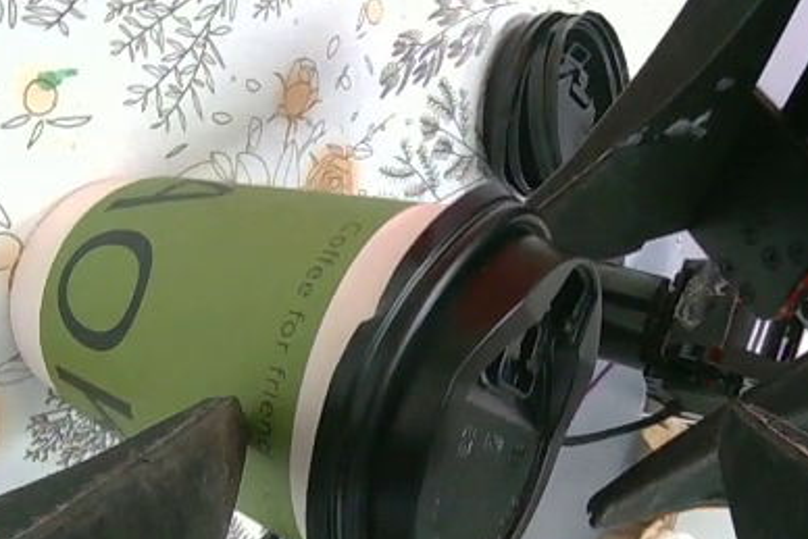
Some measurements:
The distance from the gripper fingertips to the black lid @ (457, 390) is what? 0.012 m
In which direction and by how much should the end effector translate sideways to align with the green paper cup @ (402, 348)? left by 0.013 m
